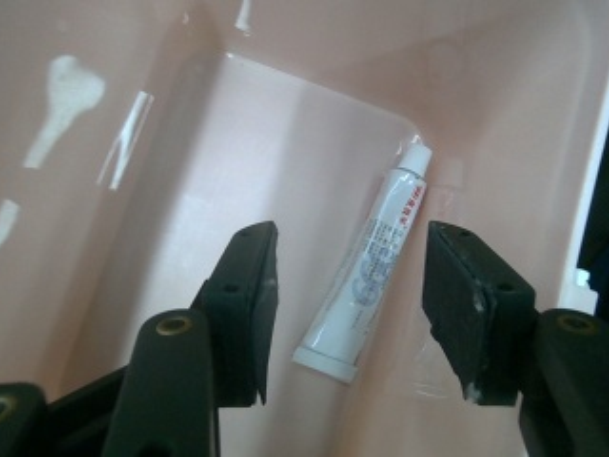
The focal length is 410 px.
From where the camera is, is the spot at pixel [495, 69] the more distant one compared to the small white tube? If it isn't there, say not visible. No
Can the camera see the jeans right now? No
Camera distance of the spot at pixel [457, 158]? 8.2 in
